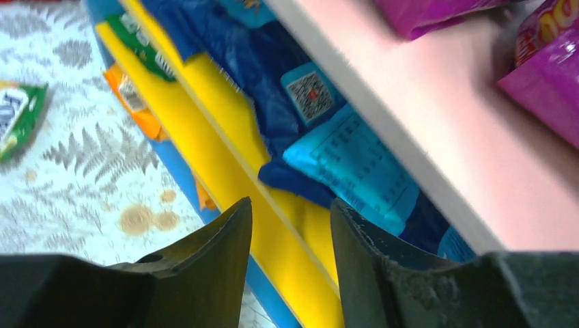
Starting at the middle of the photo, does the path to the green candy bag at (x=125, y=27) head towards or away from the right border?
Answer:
away from
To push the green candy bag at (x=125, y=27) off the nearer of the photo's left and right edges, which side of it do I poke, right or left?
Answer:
right
